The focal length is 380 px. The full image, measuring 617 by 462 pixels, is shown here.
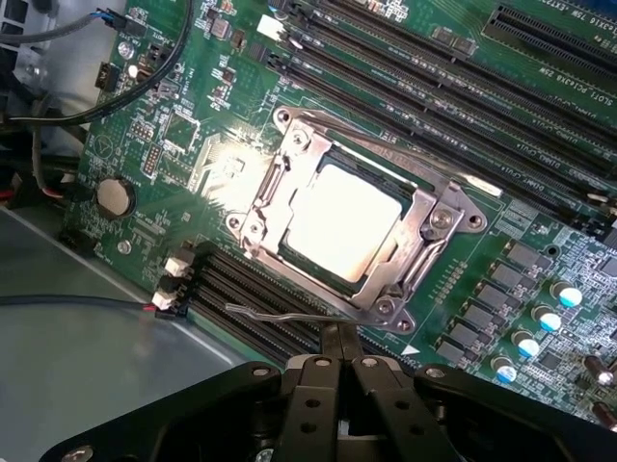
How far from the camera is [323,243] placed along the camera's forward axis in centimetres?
16.9

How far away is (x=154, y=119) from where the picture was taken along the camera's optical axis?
0.620 ft

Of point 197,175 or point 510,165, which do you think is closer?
point 510,165

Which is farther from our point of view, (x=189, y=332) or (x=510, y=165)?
(x=189, y=332)

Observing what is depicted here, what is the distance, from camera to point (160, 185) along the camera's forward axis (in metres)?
0.196

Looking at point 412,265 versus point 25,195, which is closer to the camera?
point 412,265

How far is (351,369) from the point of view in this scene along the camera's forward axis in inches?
4.51

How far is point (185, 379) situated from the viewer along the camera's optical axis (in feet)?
0.568

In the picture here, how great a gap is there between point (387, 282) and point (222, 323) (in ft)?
0.295

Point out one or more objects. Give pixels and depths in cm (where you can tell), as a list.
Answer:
- cpu [345, 222]: 16.5 cm
- metal-framed socket [440, 217]: 15.5 cm
- green motherboard [540, 279]: 15.5 cm
- thin wire lever [271, 317]

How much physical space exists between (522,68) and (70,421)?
21.0 centimetres

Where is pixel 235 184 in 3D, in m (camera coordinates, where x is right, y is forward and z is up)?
(-0.035, 0.184, 0.025)

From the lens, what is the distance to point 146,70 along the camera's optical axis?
0.571ft

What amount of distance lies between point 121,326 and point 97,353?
2.2cm

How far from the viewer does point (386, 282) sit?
16.6cm

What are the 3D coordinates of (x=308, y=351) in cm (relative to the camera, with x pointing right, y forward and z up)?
(0.0, 18.9, -5.8)

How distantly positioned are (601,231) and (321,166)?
107mm

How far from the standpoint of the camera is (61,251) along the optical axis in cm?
21.0
